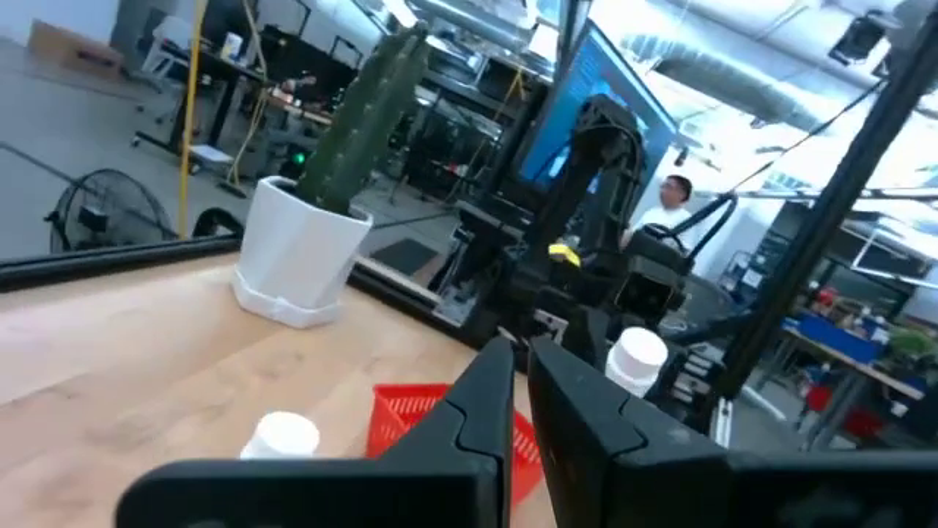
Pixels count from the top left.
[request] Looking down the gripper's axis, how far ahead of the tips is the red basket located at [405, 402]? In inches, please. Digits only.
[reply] 10.1
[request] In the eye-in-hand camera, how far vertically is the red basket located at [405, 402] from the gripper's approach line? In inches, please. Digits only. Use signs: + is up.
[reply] -7.8
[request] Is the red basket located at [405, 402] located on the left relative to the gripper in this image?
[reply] yes
